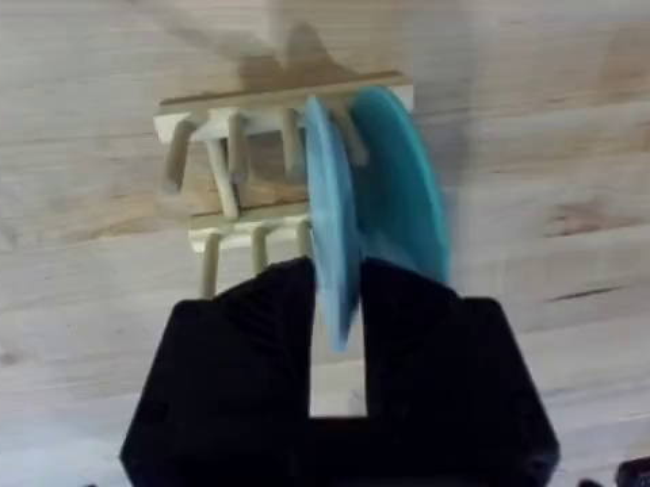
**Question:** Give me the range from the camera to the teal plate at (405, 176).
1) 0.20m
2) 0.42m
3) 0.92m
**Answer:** 1)

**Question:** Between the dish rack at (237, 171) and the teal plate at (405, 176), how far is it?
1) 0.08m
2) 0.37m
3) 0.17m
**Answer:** 1)

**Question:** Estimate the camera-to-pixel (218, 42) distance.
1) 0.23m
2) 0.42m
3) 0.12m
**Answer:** 1)

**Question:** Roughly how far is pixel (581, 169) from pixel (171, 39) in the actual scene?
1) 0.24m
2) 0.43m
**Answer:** 1)

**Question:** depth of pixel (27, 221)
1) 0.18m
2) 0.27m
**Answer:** 2)

